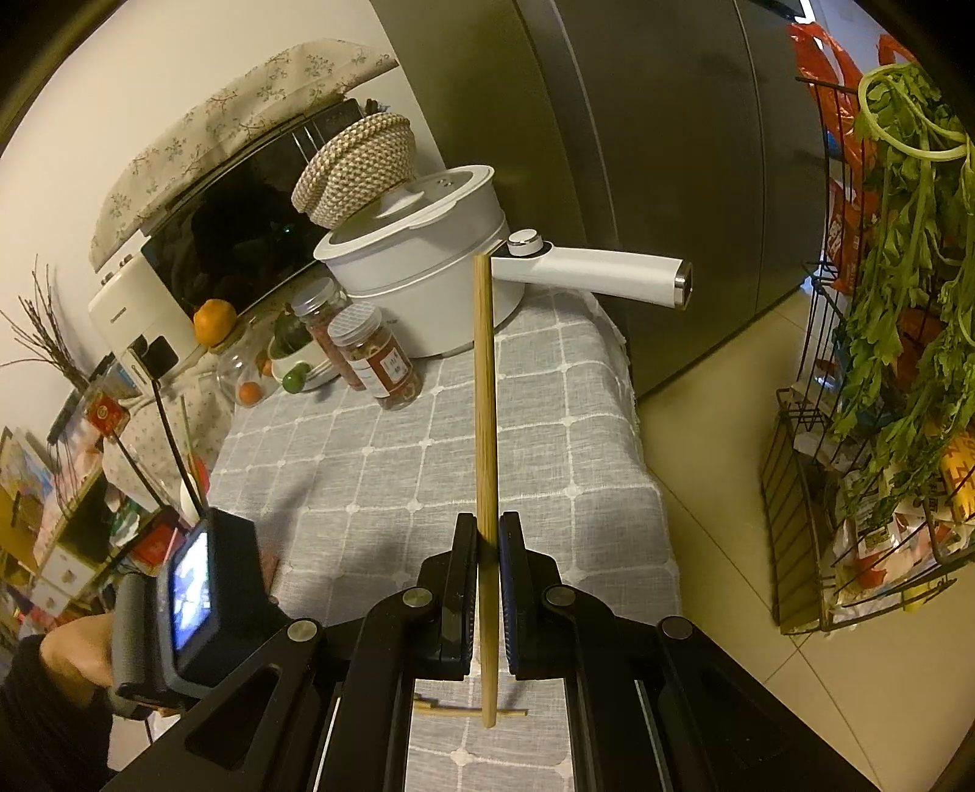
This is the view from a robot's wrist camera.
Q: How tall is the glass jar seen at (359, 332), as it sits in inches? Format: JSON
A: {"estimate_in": 4}
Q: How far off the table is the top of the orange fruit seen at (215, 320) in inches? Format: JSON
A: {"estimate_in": 7}
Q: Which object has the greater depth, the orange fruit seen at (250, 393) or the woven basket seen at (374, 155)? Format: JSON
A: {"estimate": "orange fruit"}
